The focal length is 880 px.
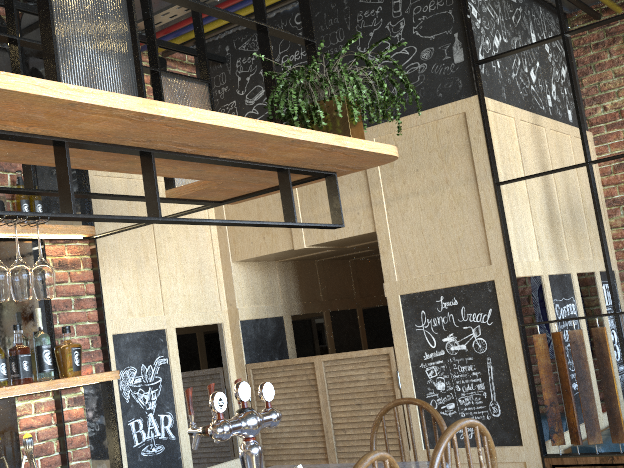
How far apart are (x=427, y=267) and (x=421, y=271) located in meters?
0.04

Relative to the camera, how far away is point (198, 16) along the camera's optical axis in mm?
3930

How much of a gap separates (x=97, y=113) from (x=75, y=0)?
0.53 metres

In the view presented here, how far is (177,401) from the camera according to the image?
461 centimetres

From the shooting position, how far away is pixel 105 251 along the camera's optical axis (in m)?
4.39

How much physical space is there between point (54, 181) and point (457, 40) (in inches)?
81.5

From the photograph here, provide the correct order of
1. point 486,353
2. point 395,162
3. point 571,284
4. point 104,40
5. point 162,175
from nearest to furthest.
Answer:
point 104,40, point 162,175, point 486,353, point 395,162, point 571,284

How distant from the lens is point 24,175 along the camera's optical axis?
298cm

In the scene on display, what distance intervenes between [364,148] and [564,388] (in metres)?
1.62

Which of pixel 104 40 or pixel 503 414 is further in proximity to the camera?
pixel 503 414

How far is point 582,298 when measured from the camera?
16.5 feet

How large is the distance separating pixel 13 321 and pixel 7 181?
0.65m

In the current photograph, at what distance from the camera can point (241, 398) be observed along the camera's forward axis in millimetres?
2831

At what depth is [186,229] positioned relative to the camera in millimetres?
4941

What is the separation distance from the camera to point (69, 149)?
2.50 m

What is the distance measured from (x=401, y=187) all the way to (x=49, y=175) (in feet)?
5.74

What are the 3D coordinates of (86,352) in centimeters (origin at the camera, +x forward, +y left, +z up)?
(416, 109, -57)

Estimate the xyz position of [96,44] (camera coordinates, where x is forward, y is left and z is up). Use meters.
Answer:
(2.57, 0.64, 0.56)

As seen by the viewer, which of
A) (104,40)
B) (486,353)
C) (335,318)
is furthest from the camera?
(335,318)

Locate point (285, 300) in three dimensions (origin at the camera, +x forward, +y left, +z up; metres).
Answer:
(5.47, 0.17, -0.41)

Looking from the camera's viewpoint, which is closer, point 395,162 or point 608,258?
point 608,258

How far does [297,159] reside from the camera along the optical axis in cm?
316

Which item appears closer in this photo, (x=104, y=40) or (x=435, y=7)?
(x=104, y=40)
